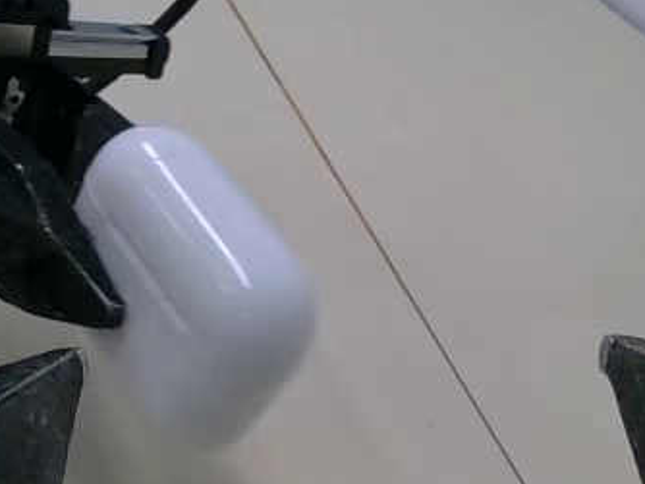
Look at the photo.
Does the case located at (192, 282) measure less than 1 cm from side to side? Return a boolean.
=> false
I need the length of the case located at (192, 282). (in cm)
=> 5.0 cm end to end.
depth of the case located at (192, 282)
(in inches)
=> It's about 4.4 in away.
